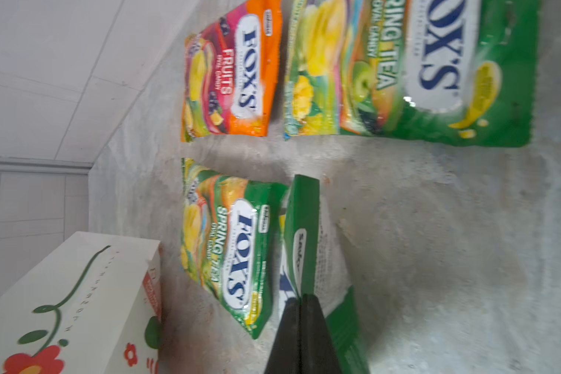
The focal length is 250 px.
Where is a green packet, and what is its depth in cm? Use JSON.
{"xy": [412, 41], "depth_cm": 15.0}
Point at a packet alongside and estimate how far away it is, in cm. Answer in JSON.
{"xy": [234, 52], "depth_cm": 26.3}
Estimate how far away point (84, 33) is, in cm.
40.1
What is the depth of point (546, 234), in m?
0.12
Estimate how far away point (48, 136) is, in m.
0.60
